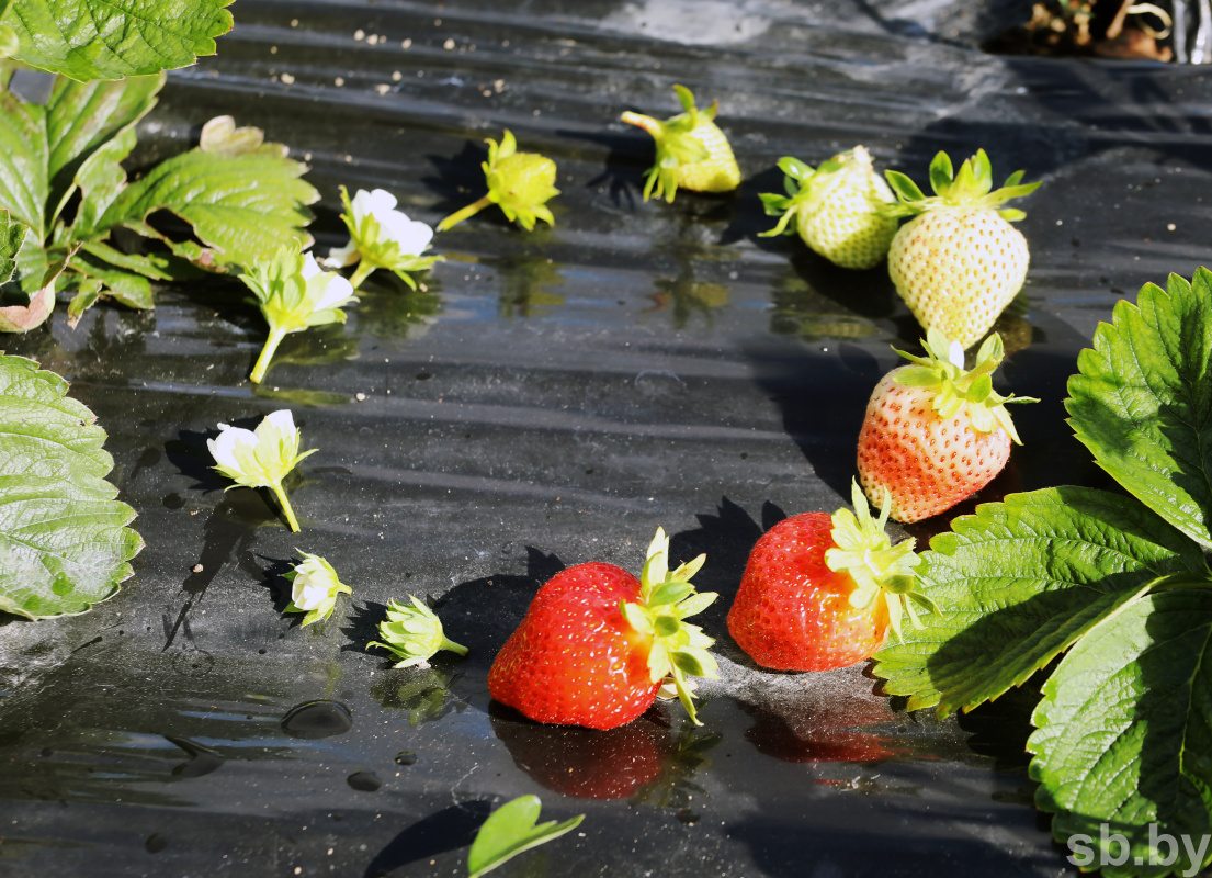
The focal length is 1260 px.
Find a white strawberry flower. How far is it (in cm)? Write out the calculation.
Position in the image: (295, 297)
Edges: (250, 376), (319, 263)
Size in pixels = √((319 - 250)² + (376 - 263)²) = 132 px
True size ≈ 3.0 cm
Depth = focal length · true size / size in pixels = 1260 · 3.0 / 132 = 28.6 cm
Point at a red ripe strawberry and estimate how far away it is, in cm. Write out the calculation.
Position in the image: (604, 644)
Edges: (494, 695), (712, 593)
Size in pixels = √((712 - 494)² + (695 - 593)²) = 241 px
True size ≈ 4.2 cm
Depth = focal length · true size / size in pixels = 1260 · 4.2 / 241 = 22.0 cm
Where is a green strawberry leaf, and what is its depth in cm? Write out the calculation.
Position in the image: (222, 204)
Edges: (108, 206), (319, 197)
Size in pixels = √((319 - 108)² + (206 - 197)²) = 211 px
True size ≈ 5.1 cm
Depth = focal length · true size / size in pixels = 1260 · 5.1 / 211 = 30.5 cm
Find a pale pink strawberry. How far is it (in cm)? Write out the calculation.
Position in the image: (936, 430)
Edges: (892, 516), (994, 334)
Size in pixels = √((994 - 892)² + (516 - 334)²) = 209 px
True size ≈ 4.1 cm
Depth = focal length · true size / size in pixels = 1260 · 4.1 / 209 = 24.7 cm
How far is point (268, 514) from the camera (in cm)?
26.2
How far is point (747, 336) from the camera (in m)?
0.301
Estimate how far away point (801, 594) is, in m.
0.226
